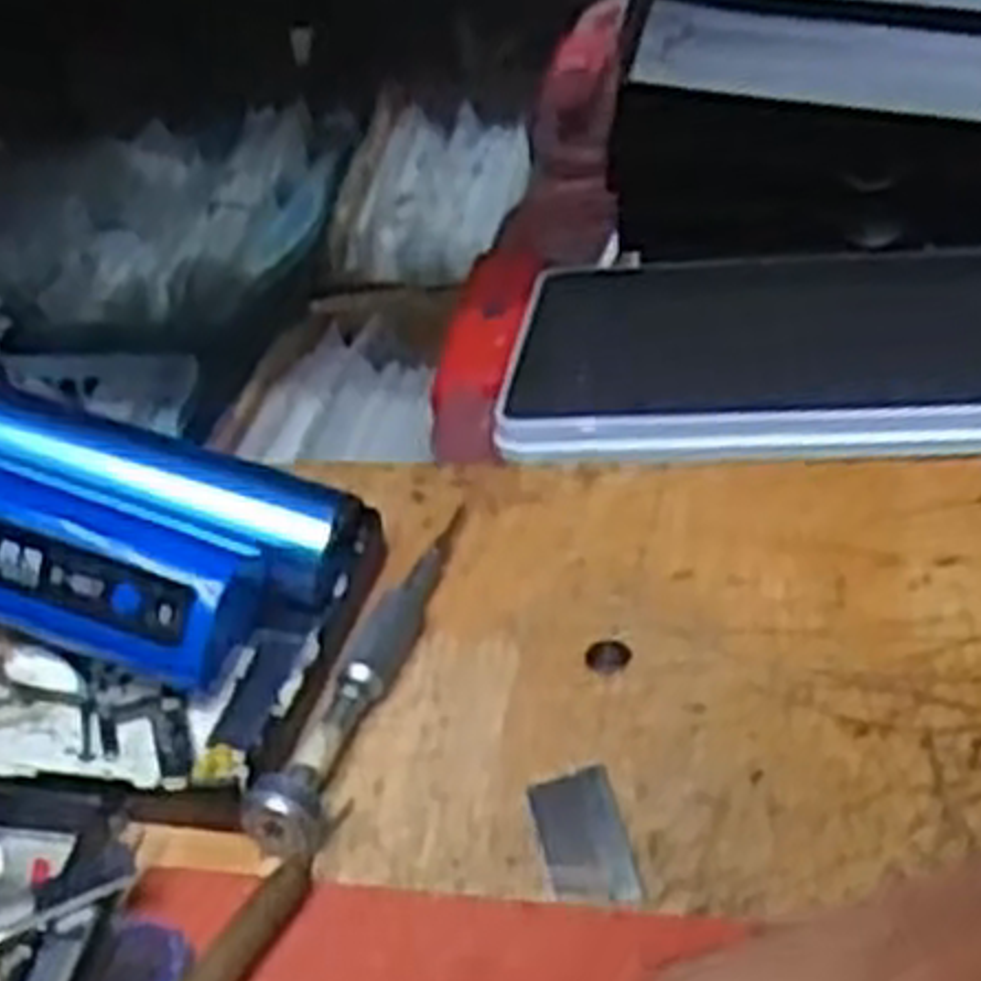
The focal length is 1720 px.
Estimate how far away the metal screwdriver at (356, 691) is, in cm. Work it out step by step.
Opposite edges: (459, 506), (287, 858)
True span across the line of sight ≈ 9.6 cm
Apparent span = √((459 − 287)² + (858 − 506)²) = 392 px
Distance from the camera = focal length × true span ÷ apparent span = 1720 × 9.6 ÷ 392 = 42.1 cm
